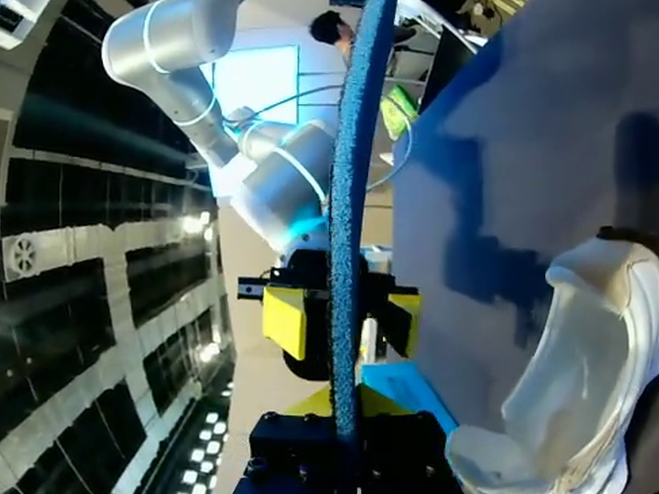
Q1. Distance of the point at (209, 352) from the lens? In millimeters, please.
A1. ~6142 millimeters

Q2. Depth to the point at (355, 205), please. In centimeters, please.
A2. ~6.2 centimeters

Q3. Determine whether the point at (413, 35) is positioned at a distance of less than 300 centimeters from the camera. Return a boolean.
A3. True

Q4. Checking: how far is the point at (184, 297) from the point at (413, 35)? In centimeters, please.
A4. ~587.2 centimeters

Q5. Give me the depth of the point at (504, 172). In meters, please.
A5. ~0.330 meters

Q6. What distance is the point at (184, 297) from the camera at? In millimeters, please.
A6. ~5428 millimeters

